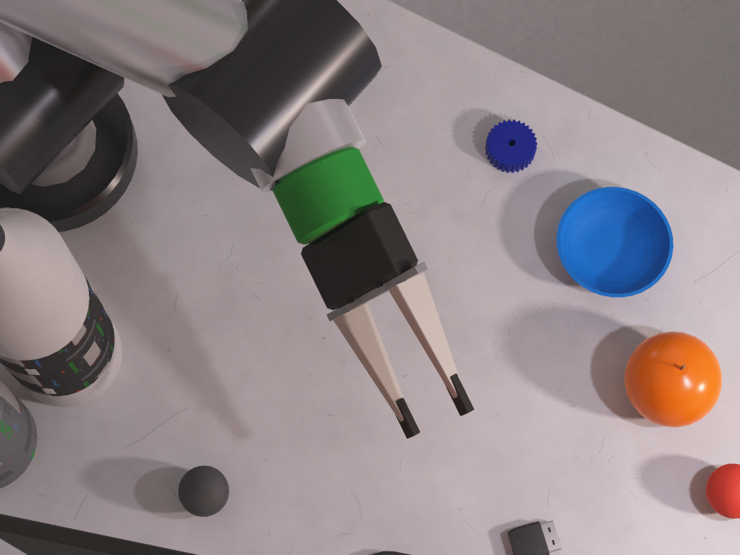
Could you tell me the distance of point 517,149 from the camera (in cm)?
131.2

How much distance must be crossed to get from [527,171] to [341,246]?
0.896ft

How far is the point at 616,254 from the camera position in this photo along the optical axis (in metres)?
1.297

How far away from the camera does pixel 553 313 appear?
128.6cm

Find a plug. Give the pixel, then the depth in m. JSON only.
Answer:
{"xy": [535, 539], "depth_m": 1.221}

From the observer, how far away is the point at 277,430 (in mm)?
1258

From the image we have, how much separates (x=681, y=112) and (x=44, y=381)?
1.196 meters

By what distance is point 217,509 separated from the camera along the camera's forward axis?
3.982 ft

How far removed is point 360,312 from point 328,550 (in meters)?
0.212

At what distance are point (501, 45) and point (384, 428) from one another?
1.011 m

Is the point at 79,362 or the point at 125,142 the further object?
the point at 125,142

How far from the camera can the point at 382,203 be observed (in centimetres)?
109.6

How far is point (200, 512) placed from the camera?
1.210 metres

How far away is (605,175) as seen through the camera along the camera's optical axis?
1.321m

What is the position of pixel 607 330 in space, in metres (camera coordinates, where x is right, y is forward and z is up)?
(0.195, 1.281, -0.044)

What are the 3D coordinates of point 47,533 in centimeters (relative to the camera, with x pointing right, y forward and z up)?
(-15.5, 75.1, -12.3)

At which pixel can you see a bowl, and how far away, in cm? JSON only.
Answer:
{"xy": [614, 242], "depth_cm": 130.0}

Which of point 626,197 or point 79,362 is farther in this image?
point 626,197

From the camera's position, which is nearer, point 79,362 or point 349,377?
point 79,362
